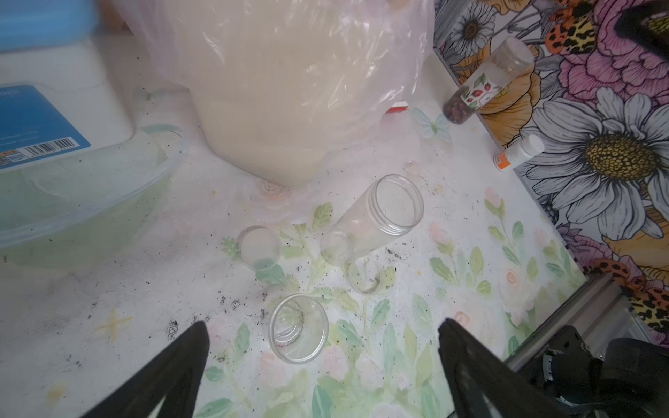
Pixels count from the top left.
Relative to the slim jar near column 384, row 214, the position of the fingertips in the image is lower.
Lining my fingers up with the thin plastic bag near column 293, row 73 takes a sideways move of 0.022 meters left.
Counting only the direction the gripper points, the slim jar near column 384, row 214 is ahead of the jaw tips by 0.118 meters.
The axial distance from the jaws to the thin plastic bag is 0.110 meters.
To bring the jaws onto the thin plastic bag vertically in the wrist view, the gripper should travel 0.089 meters up.
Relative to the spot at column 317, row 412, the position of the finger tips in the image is higher.
